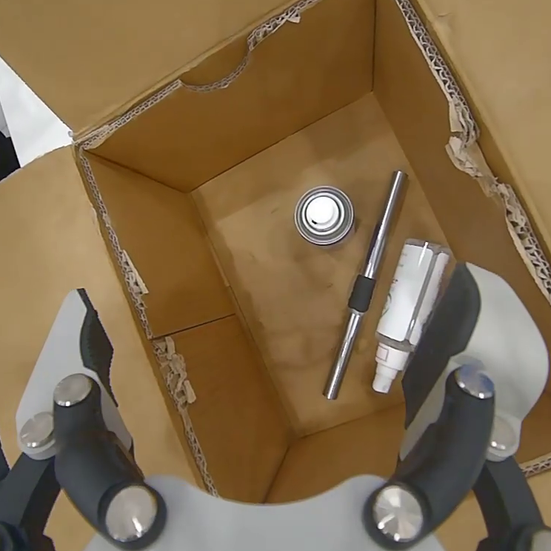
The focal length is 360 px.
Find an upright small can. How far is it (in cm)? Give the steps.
Location: (324, 217)
Endpoints: (294, 216), (354, 216)
Size in pixels = 354 - 294 = 60 px
Physical size ≈ 4.4 cm
Depth = focal length × physical size / size in pixels = 360 × 4.4 / 60 = 26.4 cm
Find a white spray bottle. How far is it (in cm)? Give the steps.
Location: (412, 306)
Endpoints: (381, 392), (429, 242)
Size in pixels = √((429 - 381)² + (392 - 242)²) = 157 px
Physical size ≈ 13.8 cm
Depth = focal length × physical size / size in pixels = 360 × 13.8 / 157 = 31.6 cm
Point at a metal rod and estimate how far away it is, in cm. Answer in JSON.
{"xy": [366, 284], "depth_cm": 33.5}
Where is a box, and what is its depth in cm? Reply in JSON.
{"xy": [522, 84], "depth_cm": 16.6}
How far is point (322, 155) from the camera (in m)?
0.362
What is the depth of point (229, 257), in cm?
38.6
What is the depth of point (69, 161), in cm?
24.5
